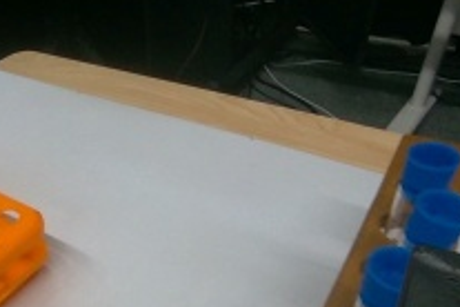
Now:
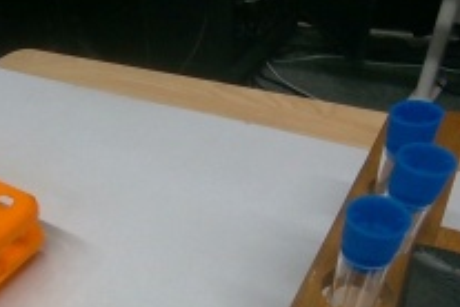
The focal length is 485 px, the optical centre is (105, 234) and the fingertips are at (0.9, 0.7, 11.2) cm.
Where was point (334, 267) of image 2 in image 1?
out of view
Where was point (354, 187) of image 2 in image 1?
[367, 220]
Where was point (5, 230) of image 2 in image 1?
[11, 246]
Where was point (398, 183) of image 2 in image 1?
[417, 230]
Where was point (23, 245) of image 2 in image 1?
[28, 261]
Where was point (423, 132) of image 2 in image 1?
[441, 177]
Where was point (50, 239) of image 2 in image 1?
[54, 253]
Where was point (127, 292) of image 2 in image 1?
out of view
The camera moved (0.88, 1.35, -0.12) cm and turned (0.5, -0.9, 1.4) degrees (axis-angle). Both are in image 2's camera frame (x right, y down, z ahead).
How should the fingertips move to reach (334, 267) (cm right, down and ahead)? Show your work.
In image 1: out of view, so can't triangulate
Depth by eye: about 17.2 cm
Right of the camera = (x - centre x) * depth / focal length = (334 - 105) * 17.2 / 485 = 8.1 cm
Down from the camera = (y - centre y) * depth / focal length = (267 - 234) * 17.2 / 485 = 1.2 cm
Offset = (right, down, depth) - fingertips = (8.1, 1.2, 17.2) - (0.9, 0.7, 11.2) = (7.2, 0.5, 6.0) cm
Between the fingers? no
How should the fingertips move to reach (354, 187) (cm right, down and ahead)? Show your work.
In image 1: (367, 220)
Lens distortion: small
With the camera's turn undone = (367, 220) rotated by (-0.5, 0.9, -1.4) degrees = (376, 218)
Parallax in y = 218 - 187 = 31 px
Pixels from centre = 218 - 234 = -16 px
Depth = (focal length * move down - pixels from centre * move ahead) / parallax = (485 * 1.35 - (-16) * (-0.12)) / 31 = (654.75 - 1.92) / 31 = 652.83 / 31 = 21.1 cm
Right of the camera = (x - centre x) * depth / focal length = (354 - 105) * 21.1 / 485 = 10.8 cm
Down from the camera = (y - centre y) * depth / focal length = (187 - 234) * 21.1 / 485 = -2.0 cm
Offset = (right, down, depth) - fingertips = (10.8, -2.0, 21.1) - (0.9, 0.7, 11.2) = (9.9, -2.7, 9.9) cm
Between the fingers? no
